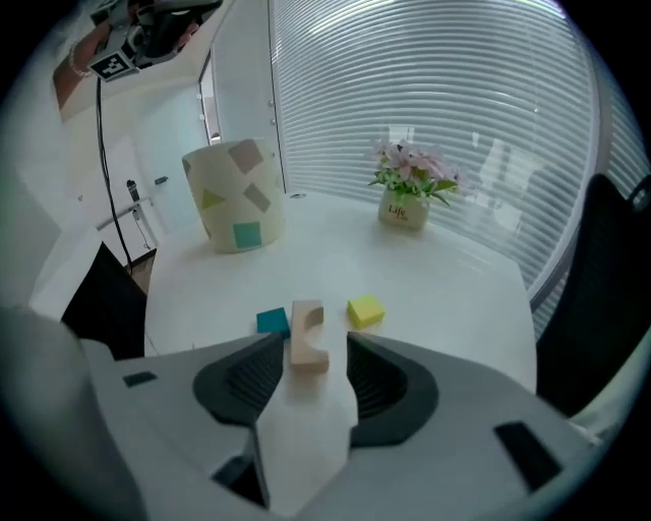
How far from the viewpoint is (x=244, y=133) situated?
2.679ft

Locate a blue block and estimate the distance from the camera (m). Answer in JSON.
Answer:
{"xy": [273, 322], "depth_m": 0.142}

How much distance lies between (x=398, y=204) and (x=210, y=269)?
0.394 meters

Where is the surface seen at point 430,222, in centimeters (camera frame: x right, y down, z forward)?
(29.1, -9.9, 35.8)

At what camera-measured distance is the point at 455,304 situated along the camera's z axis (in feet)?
0.530

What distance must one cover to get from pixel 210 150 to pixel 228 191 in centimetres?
6.8

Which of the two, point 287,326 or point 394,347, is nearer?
point 394,347

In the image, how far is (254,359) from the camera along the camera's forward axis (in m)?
0.062

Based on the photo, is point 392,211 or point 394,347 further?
point 392,211

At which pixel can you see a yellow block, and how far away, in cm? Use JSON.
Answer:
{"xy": [365, 311], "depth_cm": 15.3}

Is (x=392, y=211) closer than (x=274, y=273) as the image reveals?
No

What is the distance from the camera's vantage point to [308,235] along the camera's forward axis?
314 mm

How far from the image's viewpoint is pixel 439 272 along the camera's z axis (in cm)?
21.1

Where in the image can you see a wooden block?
(305, 334)

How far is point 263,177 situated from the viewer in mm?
227

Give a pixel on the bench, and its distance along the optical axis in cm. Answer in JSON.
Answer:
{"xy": [458, 295], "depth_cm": 17.2}

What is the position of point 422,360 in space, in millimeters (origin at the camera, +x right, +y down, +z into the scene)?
(45, 45, 54)

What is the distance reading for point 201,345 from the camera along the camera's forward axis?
5.26 inches

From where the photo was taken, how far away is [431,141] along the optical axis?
0.279 meters

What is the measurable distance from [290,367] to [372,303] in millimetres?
106

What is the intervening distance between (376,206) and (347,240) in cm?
24.3
